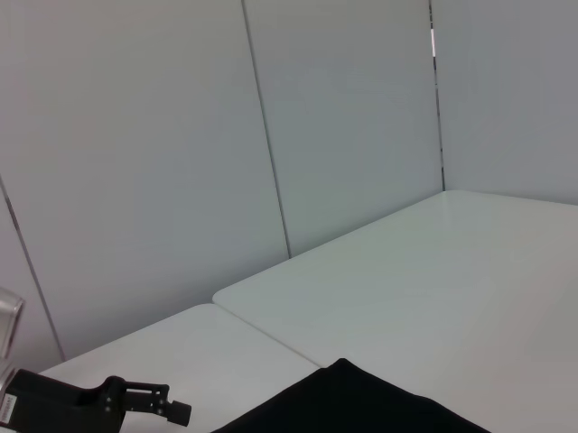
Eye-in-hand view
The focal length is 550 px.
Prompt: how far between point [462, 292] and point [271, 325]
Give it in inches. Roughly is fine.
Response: 10 in

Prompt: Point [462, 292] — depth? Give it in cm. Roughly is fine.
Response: 73 cm

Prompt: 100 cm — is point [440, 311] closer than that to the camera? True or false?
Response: true

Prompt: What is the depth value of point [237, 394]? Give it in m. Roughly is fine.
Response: 0.60 m

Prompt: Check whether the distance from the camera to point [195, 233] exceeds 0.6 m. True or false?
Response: true

